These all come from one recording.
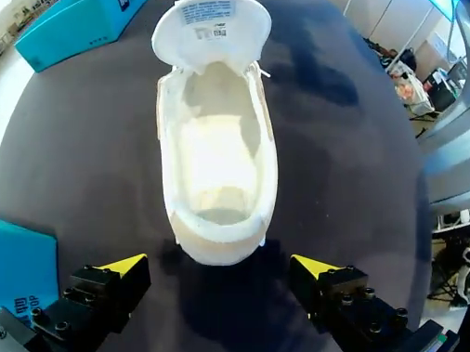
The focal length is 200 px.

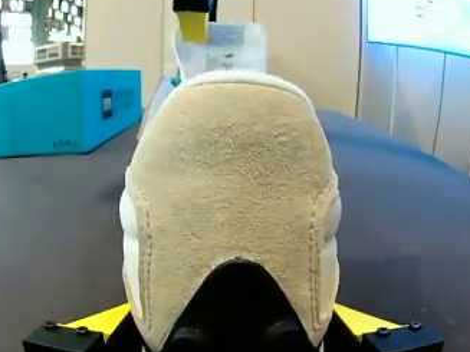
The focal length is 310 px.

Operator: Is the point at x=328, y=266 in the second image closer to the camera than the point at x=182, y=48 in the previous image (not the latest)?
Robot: yes
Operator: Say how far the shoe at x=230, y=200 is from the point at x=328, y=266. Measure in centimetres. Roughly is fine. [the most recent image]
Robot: 3 cm
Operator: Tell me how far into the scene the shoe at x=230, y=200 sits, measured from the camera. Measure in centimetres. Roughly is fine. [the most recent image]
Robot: 8 cm
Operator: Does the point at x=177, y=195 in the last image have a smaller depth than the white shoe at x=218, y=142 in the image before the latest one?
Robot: yes
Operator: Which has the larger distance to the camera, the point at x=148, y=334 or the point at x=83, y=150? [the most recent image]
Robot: the point at x=83, y=150
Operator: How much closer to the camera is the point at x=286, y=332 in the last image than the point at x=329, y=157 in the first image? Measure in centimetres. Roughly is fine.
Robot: 17 cm
